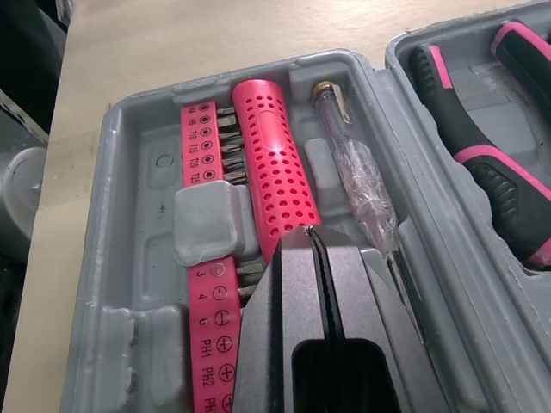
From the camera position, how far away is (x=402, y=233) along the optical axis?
4.40 inches

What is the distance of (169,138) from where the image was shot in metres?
0.155

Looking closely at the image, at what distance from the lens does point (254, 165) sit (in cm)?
13.0

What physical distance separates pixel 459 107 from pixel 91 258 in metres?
0.147

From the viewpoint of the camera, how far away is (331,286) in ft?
0.225

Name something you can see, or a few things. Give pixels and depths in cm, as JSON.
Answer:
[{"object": "perforated pink handle", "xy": [271, 163], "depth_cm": 12.8}]

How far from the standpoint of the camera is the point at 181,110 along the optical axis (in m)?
0.155

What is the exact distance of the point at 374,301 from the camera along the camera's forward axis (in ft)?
0.215

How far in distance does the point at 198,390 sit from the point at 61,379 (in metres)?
0.057

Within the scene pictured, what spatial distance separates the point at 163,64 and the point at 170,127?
2.69 inches

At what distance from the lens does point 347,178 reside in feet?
0.417

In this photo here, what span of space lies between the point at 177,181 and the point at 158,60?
105 millimetres

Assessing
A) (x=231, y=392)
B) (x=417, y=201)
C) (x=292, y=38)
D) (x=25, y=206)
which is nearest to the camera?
(x=231, y=392)

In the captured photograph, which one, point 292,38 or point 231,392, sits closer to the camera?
point 231,392

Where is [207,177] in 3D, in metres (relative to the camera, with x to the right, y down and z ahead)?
(-0.028, -0.011, 0.130)

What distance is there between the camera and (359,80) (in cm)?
14.6

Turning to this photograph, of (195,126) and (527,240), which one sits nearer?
(527,240)

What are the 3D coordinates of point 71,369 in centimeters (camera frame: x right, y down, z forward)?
(-6.1, 4.9, 9.9)
